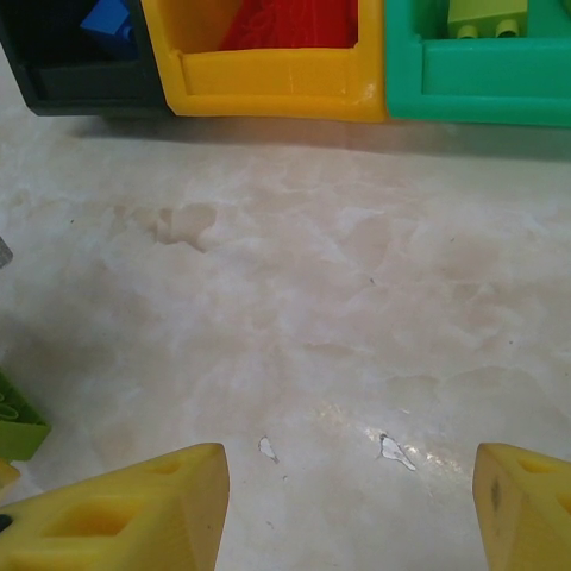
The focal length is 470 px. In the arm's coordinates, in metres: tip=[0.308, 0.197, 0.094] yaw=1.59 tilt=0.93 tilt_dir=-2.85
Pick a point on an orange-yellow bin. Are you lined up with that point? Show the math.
Orange-yellow bin: at (320, 83)
Spot straight below the gripper: (431, 483)
Offset right in the picture: about -0.026 m
Offset up in the picture: about 0.157 m
Picture right, in the arm's axes = (cos(yaw), sin(yaw)) = (cos(1.59), sin(1.59)) = (-0.019, 1.000)
Picture up, in the arm's axes = (-sin(yaw), cos(yaw)) = (-1.000, -0.019)
Move = offset right * picture right + offset up * picture up = -0.026 * (-0.019, 1.000) + 0.157 * (-1.000, -0.019) = (-0.157, -0.029) m
Target = tip + move = (0.308, 0.197) + (-0.157, -0.029) = (0.151, 0.168) m
Length of the move = sqrt((-0.157)^2 + (-0.029)^2) = 0.160 m
Lined up (within 0.02 m)? 0.160 >= 0.02, so no
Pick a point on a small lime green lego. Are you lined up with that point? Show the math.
Small lime green lego: at (474, 18)
Spot straight below the gripper: (431, 483)
Offset right in the picture: about 0.039 m
Offset up in the picture: about 0.171 m
Picture right, in the arm's axes = (cos(yaw), sin(yaw)) = (cos(1.59), sin(1.59)) = (-0.019, 1.000)
Picture up, in the arm's axes = (-sin(yaw), cos(yaw)) = (-1.000, -0.019)
Move = offset right * picture right + offset up * picture up = 0.039 * (-0.019, 1.000) + 0.171 * (-1.000, -0.019) = (-0.172, 0.036) m
Target = tip + move = (0.308, 0.197) + (-0.172, 0.036) = (0.136, 0.233) m
Length of the move = sqrt((-0.172)^2 + 0.036^2) = 0.176 m
Lined up (within 0.02 m)? 0.176 >= 0.02, so no
